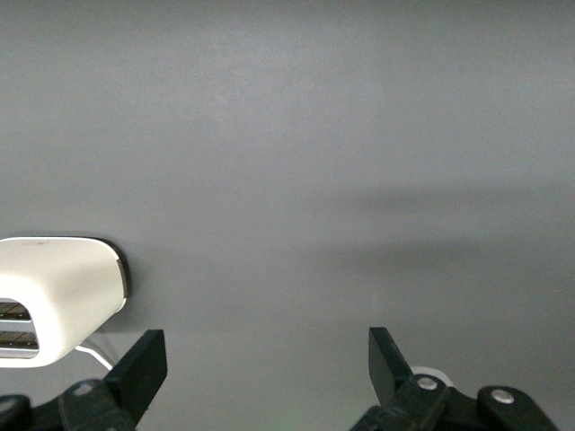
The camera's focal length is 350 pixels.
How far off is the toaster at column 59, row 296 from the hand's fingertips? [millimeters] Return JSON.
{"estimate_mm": 401}

